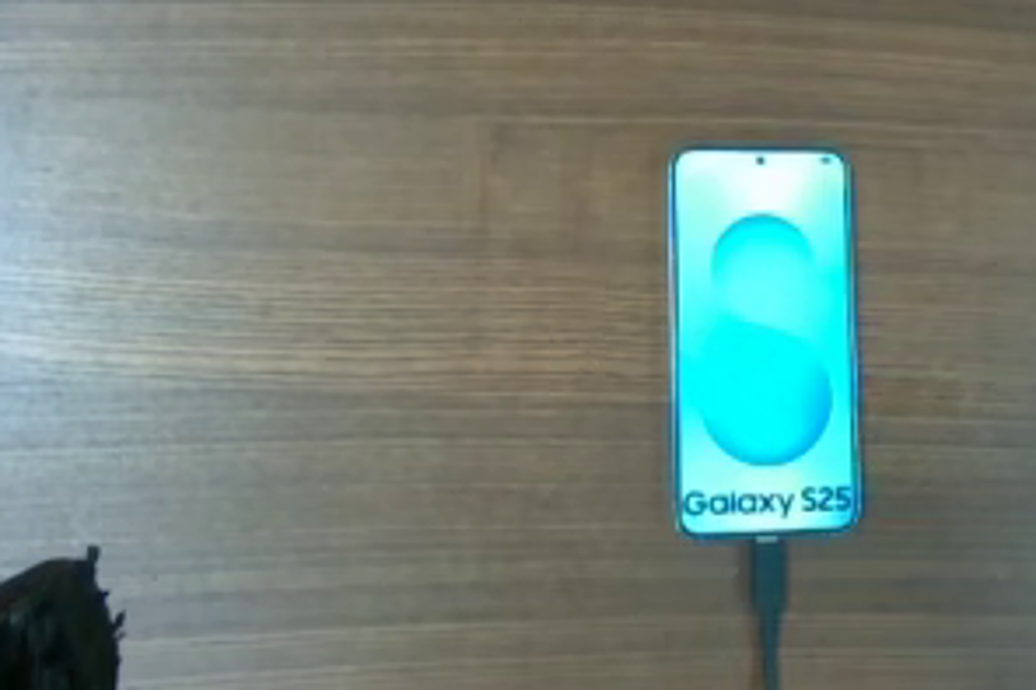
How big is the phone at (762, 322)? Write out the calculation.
Actual size ≈ 14.4 cm
Edges: (755, 152), (771, 534)
Size in pixels = √((771 − 755)² + (534 − 152)²) = 382 px
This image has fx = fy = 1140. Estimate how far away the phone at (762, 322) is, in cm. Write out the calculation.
Depth = focal length × actual size / size in pixels = 1140 × 14.4 / 382 = 43.0 cm
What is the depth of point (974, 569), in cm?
44.2
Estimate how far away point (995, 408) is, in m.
0.451
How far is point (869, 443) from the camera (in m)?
0.441
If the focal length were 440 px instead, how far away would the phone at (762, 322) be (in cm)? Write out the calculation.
Depth = focal length × actual size / size in pixels = 440 × 14.4 / 382 = 16.6 cm
